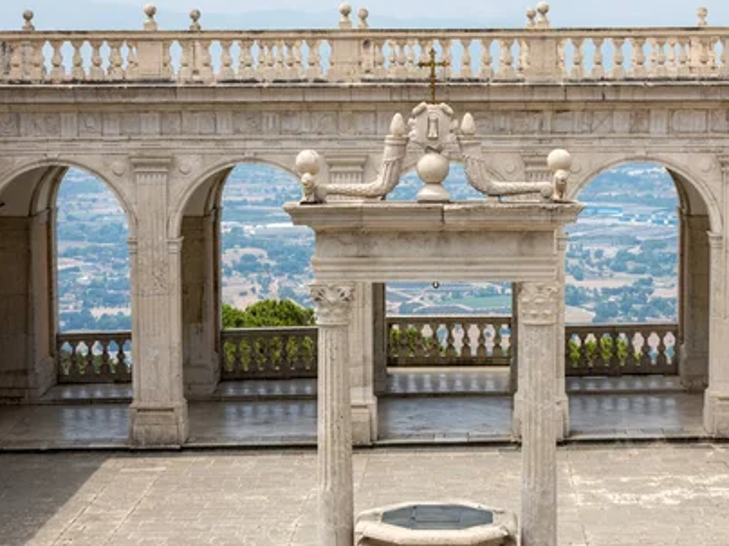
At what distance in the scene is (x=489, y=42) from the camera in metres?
33.9

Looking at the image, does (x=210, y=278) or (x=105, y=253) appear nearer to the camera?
(x=210, y=278)

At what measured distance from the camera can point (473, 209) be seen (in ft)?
77.3

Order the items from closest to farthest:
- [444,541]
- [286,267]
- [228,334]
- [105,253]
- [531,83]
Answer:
[444,541], [531,83], [228,334], [286,267], [105,253]

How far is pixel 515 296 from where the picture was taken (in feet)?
119

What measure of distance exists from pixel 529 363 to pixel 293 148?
10811 millimetres

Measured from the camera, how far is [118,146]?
34.0m

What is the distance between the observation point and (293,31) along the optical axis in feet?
111

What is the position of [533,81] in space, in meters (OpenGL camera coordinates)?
(2.36, 2.68, -33.80)

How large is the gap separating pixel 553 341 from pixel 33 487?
10170 millimetres

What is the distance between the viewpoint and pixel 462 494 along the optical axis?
30808mm

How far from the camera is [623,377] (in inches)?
1560

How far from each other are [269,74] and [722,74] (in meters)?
6.36

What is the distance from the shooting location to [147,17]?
3375cm

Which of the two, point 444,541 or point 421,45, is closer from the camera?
point 444,541

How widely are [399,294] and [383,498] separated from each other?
124 feet

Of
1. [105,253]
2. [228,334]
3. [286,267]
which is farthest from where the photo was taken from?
[105,253]

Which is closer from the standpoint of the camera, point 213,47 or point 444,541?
point 444,541

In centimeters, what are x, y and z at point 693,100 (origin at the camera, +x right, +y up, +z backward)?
(459, 242, -3359)

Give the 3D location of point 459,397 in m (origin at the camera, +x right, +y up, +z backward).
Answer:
(1.49, -1.96, -37.96)

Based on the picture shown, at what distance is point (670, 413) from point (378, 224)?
43.8 ft

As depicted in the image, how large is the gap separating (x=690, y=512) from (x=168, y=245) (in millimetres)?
8884

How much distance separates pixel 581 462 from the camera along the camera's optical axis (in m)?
32.8
